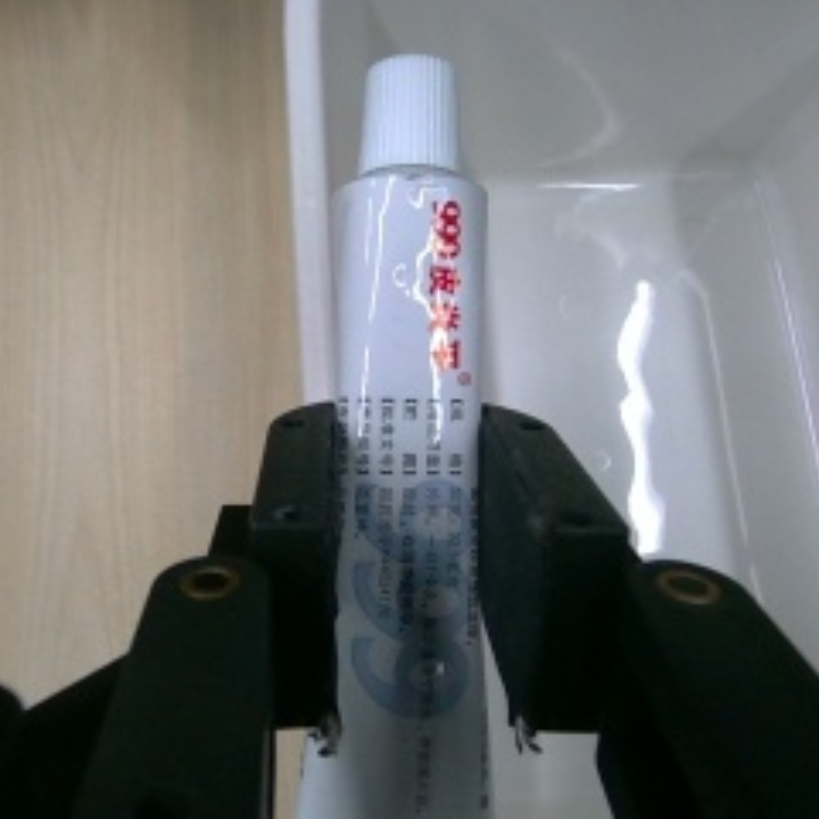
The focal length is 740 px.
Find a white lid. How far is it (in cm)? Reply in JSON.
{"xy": [407, 127], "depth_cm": 11.0}
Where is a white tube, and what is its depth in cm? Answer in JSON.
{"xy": [404, 769], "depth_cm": 9.0}
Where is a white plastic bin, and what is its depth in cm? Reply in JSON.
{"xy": [759, 165], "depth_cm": 27.3}
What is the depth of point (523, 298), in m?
0.274
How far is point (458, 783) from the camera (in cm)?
9.1
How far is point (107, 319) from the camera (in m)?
0.286
